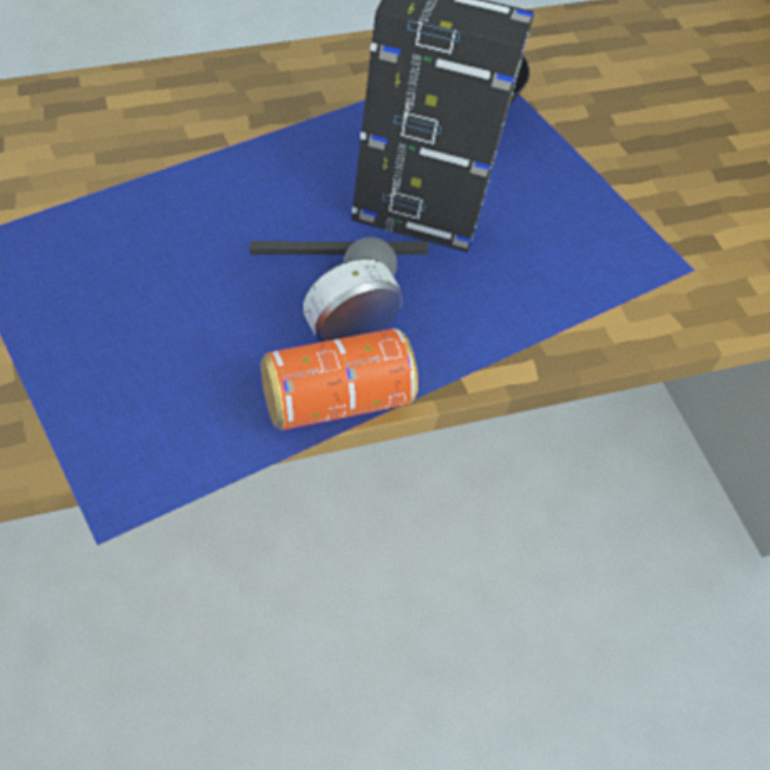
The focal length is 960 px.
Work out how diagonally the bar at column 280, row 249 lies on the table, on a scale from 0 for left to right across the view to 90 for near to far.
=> about 5°
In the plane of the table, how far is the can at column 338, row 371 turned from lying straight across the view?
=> about 18°
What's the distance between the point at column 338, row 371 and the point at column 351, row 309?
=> about 3 in
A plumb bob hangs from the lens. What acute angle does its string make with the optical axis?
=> about 34°
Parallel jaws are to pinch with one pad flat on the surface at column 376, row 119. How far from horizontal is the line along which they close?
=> about 0°
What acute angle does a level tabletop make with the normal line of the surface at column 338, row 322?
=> about 0°
